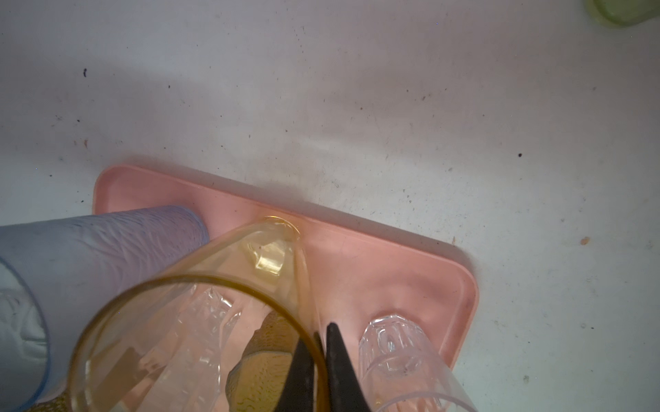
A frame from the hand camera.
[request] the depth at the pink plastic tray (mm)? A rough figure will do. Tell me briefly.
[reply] 226mm or so.
